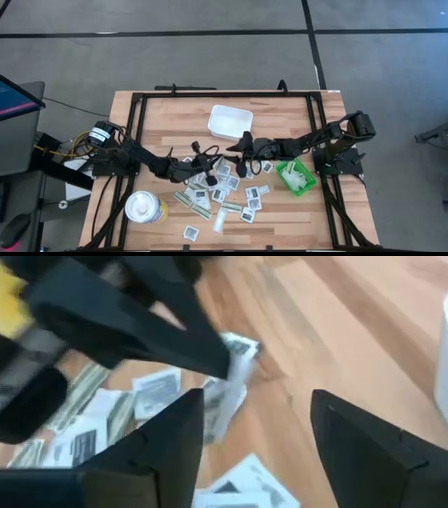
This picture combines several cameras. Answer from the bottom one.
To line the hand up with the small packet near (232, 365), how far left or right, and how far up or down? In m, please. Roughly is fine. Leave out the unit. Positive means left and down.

[+0.01, +0.00]

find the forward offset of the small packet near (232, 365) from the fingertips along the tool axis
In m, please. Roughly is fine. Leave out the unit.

0.02

